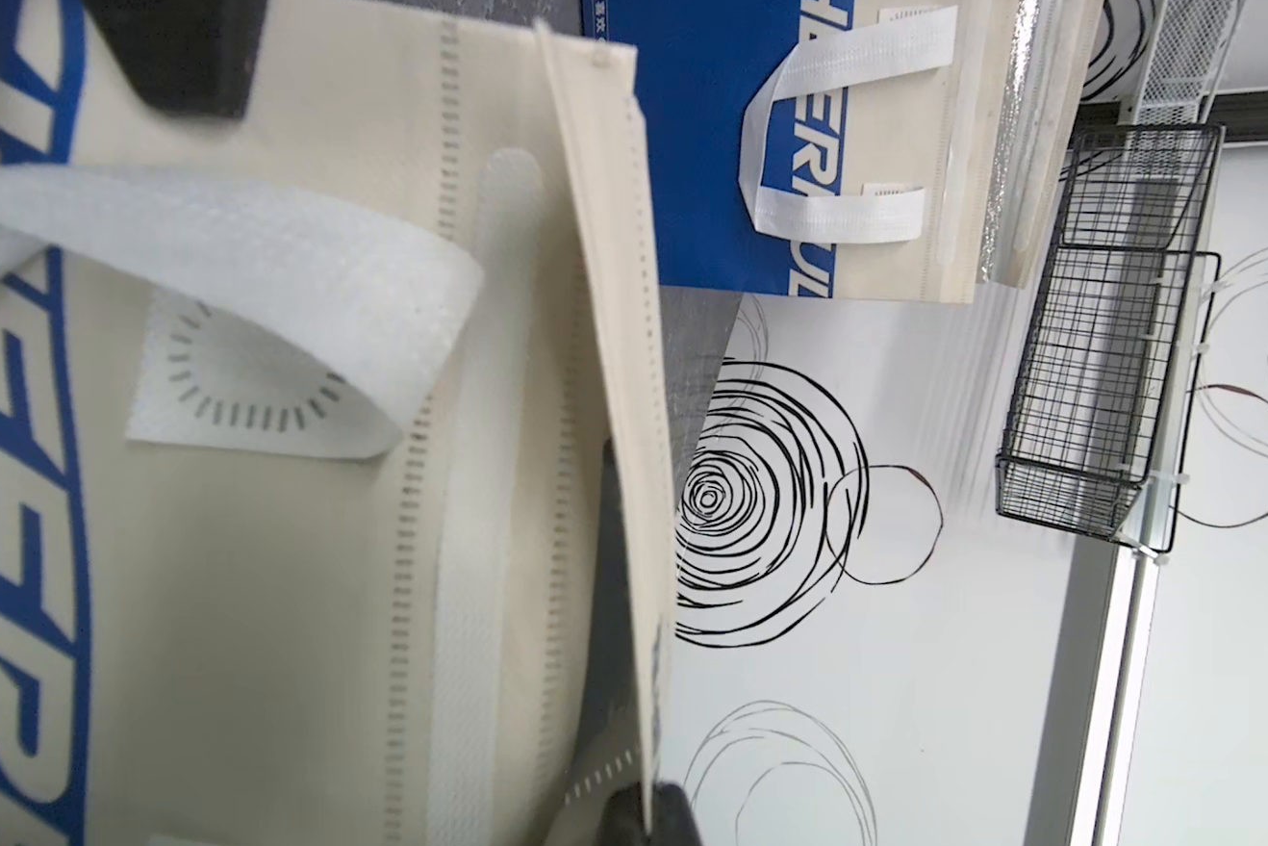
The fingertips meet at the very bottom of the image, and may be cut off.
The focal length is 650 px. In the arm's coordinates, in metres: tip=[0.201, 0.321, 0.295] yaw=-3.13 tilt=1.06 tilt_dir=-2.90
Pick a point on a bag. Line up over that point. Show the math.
Bag: pixel (173, 516)
Going straight down, the gripper lands at: (554, 770)
Error right in the image ≈ -0.025 m
Error up in the image ≈ 0.038 m
Image right, in the arm's axes = (cos(yaw), sin(yaw)) = (cos(-3.13), sin(-3.13)) = (-1.000, -0.012)
Image up, in the arm's axes = (-sin(yaw), cos(yaw)) = (0.012, -1.000)
Move = error right · image right + error up · image up = -0.025 · (-1.000, -0.012) + 0.038 · (0.012, -1.000) = (0.025, -0.038) m
New position = tip + move = (0.201, 0.321) + (0.025, -0.038) = (0.226, 0.283) m
Distance to move = √(0.025² + (-0.038)²) = 0.045 m
Lined up before moving (within 0.02 m)? 0.045 ≥ 0.02, so no
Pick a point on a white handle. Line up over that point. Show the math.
White handle: pixel (878, 51)
Going straight down, the gripper lands at: (554, 770)
Error right in the image ≈ 0.337 m
Error up in the image ≈ 0.180 m
Image right, in the arm's axes = (cos(yaw), sin(yaw)) = (cos(-3.13), sin(-3.13)) = (-1.000, -0.012)
Image up, in the arm's axes = (-sin(yaw), cos(yaw)) = (0.012, -1.000)
Move = error right · image right + error up · image up = 0.337 · (-1.000, -0.012) + 0.180 · (0.012, -1.000) = (-0.335, -0.184) m
New position = tip + move = (0.201, 0.321) + (-0.335, -0.184) = (-0.134, 0.137) m
Distance to move = √((-0.335)² + (-0.184)²) = 0.382 m
Lined up before moving (within 0.02 m)? 0.382 ≥ 0.02, so no
